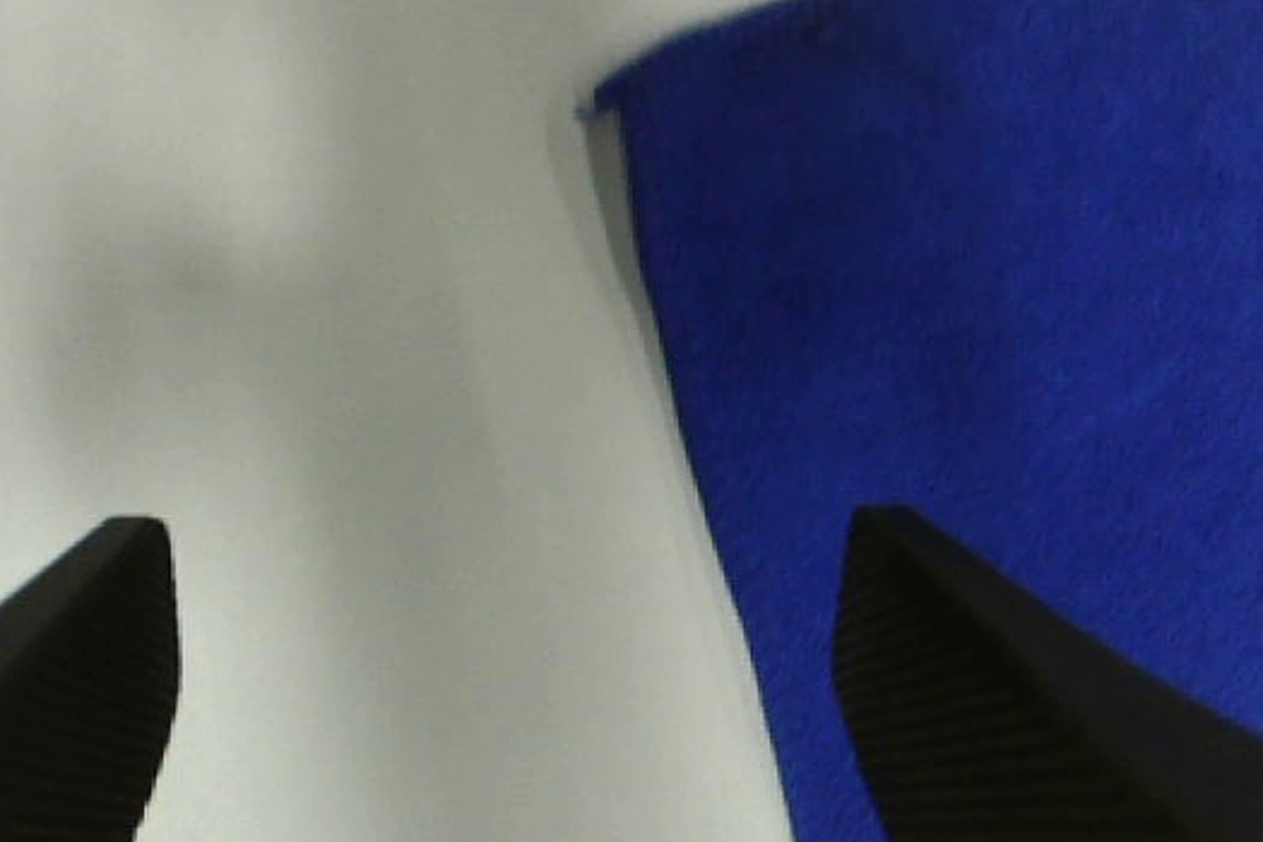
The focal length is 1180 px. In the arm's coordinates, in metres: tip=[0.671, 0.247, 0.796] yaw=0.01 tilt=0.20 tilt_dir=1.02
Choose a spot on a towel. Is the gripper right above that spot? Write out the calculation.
Towel: pixel (992, 294)
Spot straight below the gripper: (452, 402)
Gap right in the picture: about 0.088 m
Gap up in the picture: about 0.017 m
Picture right, in the arm's axes = (cos(yaw), sin(yaw)) = (cos(0.01), sin(0.01)) = (1.000, 0.010)
Picture up, in the arm's axes = (-sin(yaw), cos(yaw)) = (-0.010, 1.000)
Move = gap right * picture right + gap up * picture up = 0.088 * (1.000, 0.010) + 0.017 * (-0.010, 1.000) = (0.088, 0.018) m
New position = tip + move = (0.671, 0.247) + (0.088, 0.018) = (0.759, 0.265) m
Distance to move = sqrt(0.088^2 + 0.018^2) = 0.090 m
Lined up (within 0.02 m)? 0.090 >= 0.02, so no
